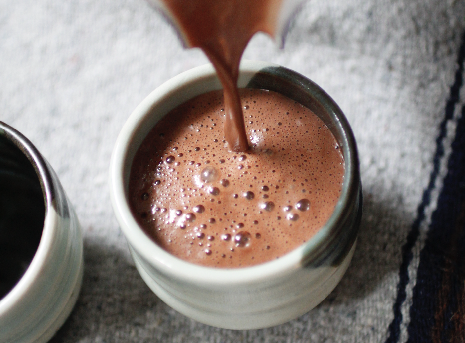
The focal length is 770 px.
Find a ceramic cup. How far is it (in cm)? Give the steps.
Pixel: (256, 281)
Opposite edges: (203, 66), (269, 324)
Span in pixels = sqrt((269 - 203)**2 + (324 - 66)**2) = 266 px
Physical span ~ 9.1 cm
Depth = focal length * physical span / span in pixels = 770 * 9.1 / 266 = 26.3 cm
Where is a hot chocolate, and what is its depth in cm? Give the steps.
Pixel: (236, 184)
Opposite edges: (131, 199), (342, 161)
Span in pixels = sqrt((342 - 131)**2 + (199 - 161)**2) = 214 px
Physical span ~ 7.8 cm
Depth = focal length * physical span / span in pixels = 770 * 7.8 / 214 = 28.1 cm
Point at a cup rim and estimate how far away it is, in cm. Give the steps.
Pixel: (209, 272)
Opposite edges: (109, 179), (347, 207)
Span in pixels = sqrt((347 - 109)**2 + (207 - 179)**2) = 240 px
Physical span ~ 7.9 cm
Depth = focal length * physical span / span in pixels = 770 * 7.9 / 240 = 25.3 cm
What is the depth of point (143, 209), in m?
0.280
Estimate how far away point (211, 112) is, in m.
0.301
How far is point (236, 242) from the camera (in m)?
0.267
